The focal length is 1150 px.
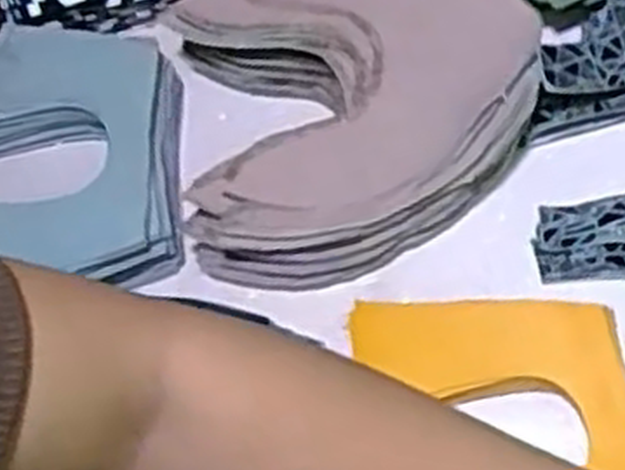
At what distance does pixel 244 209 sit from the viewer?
563mm

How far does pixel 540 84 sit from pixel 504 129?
1.30 inches

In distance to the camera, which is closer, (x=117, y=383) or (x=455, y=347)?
(x=117, y=383)

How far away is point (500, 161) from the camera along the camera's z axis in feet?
1.910

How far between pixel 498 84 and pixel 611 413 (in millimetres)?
169

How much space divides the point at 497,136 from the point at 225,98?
178mm

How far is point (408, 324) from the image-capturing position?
22.04 inches

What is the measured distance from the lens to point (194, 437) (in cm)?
36.7

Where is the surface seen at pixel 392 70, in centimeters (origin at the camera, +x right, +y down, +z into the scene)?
(4.1, -8.4, 59.0)

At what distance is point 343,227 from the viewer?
1.831ft

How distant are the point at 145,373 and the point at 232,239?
0.726 ft

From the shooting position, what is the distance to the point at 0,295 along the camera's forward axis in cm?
31.9

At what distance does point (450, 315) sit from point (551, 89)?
130 mm

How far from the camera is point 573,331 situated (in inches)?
21.41

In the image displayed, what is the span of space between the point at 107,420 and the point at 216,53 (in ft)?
1.053

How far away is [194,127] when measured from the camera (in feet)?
2.239

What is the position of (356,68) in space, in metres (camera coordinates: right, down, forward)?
(0.023, -0.086, 0.601)

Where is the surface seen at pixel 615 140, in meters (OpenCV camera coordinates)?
(0.164, -0.051, 0.620)

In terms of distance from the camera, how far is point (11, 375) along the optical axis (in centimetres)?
31.3

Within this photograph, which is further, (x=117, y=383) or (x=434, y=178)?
(x=434, y=178)
